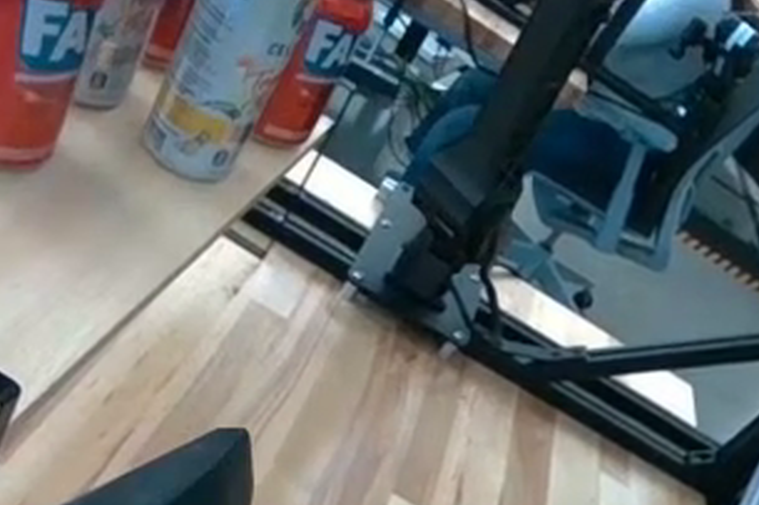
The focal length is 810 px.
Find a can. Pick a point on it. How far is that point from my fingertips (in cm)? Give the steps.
Where the fingertips would meet: at (532, 466), depth ≈ 11.0 cm
Can: at (245, 23), depth ≈ 42.0 cm
Forward = object depth - fingertip depth = 42.0 - 11.0 = 31.0 cm
Right of the fingertips ≈ -12.1 cm
Down from the fingertips ≈ -17.7 cm
Total distance = sqrt(forward^2 + right^2 + down^2) = sqrt(31.0^2 + (-12.1)^2 + (-17.7)^2) = 37.7 cm
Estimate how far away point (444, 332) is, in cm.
75.7
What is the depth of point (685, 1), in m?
1.723
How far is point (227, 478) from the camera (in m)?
0.097
